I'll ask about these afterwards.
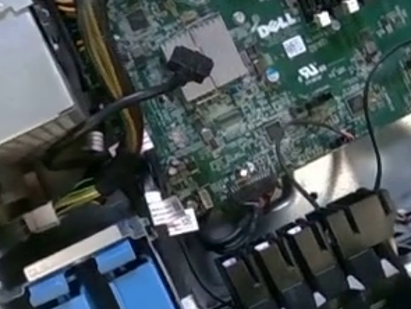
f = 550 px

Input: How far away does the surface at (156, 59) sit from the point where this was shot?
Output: 0.376 m.
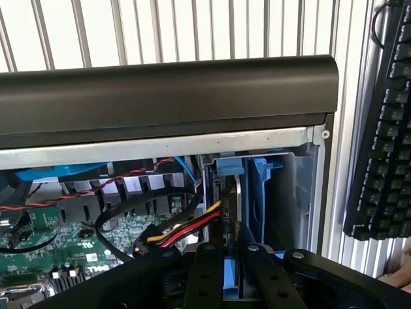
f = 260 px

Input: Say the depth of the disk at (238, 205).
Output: 0.177 m.
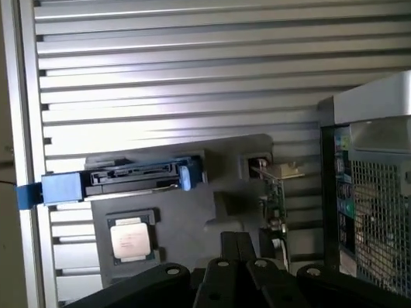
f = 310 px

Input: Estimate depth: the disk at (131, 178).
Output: 0.206 m.
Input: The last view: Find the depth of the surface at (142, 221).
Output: 0.343 m.
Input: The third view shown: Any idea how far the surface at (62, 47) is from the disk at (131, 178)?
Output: 0.239 m.
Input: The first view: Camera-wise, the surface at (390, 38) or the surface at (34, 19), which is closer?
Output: The surface at (34, 19).
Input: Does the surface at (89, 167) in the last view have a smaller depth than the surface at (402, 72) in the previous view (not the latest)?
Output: No.
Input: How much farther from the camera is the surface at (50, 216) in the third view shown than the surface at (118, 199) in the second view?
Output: 0.133 m.
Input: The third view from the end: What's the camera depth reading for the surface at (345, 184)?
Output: 0.408 m.
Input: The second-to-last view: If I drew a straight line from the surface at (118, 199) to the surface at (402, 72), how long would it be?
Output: 0.329 m.
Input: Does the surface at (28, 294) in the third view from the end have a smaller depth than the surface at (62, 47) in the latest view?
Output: Yes.
